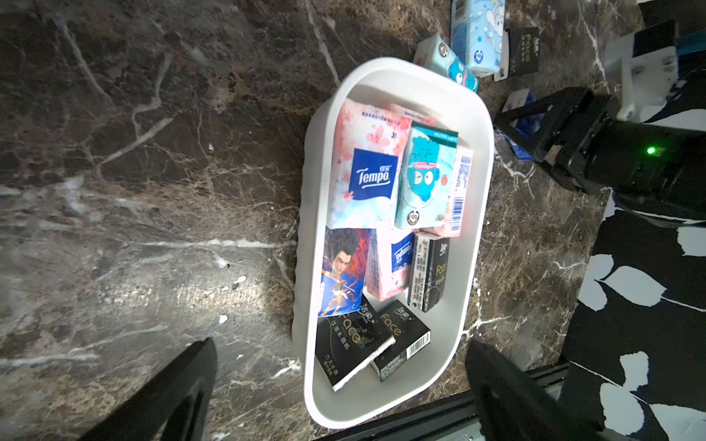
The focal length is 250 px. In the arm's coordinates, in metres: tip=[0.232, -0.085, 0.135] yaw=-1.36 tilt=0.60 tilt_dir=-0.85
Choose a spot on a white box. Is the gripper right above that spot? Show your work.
White box: at (388, 80)
Going straight down, the gripper lands at: (268, 256)
Offset right in the image ≈ 0.073 m
Offset up in the image ≈ 0.119 m
Image right, in the arm's axes = (cos(yaw), sin(yaw)) = (cos(-1.36), sin(-1.36)) = (0.209, -0.978)
Image up, in the arm's axes = (-sin(yaw), cos(yaw)) = (0.978, 0.209)
Move = offset right × image right + offset up × image up = 0.073 × (0.209, -0.978) + 0.119 × (0.978, 0.209) = (0.132, -0.047) m
Goal = tip + move = (0.232, -0.085) + (0.132, -0.047) = (0.364, -0.132) m
Length of the move = √(0.132² + (-0.047)²) = 0.140 m
Lined up (within 0.02 m)? 0.140 ≥ 0.02, so no
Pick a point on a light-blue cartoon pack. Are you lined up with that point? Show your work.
Light-blue cartoon pack: at (430, 150)
Going straight down, the gripper lands at: (268, 256)
Offset right in the image ≈ 0.101 m
Offset up in the image ≈ 0.077 m
Image right, in the arm's axes = (cos(yaw), sin(yaw)) = (cos(-1.36), sin(-1.36)) = (0.209, -0.978)
Image up, in the arm's axes = (-sin(yaw), cos(yaw)) = (0.978, 0.209)
Move = offset right × image right + offset up × image up = 0.101 × (0.209, -0.978) + 0.077 × (0.978, 0.209) = (0.096, -0.083) m
Goal = tip + move = (0.232, -0.085) + (0.096, -0.083) = (0.328, -0.168) m
Length of the move = √(0.096² + (-0.083)²) = 0.127 m
Lined up (within 0.02 m)? 0.127 ≥ 0.02, so no
